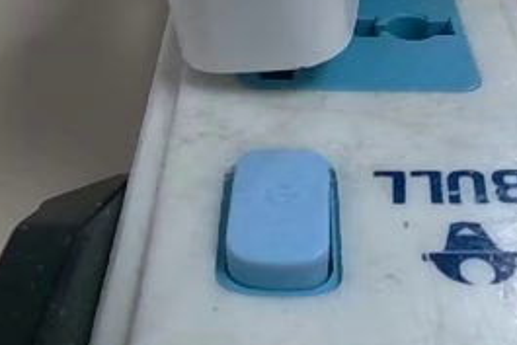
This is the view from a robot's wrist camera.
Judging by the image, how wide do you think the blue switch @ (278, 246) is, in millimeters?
12 mm

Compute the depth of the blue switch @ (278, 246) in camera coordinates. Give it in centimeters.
7.9 cm

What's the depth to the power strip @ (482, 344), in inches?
2.9 in

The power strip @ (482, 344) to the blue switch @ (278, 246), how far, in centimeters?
2.2 cm

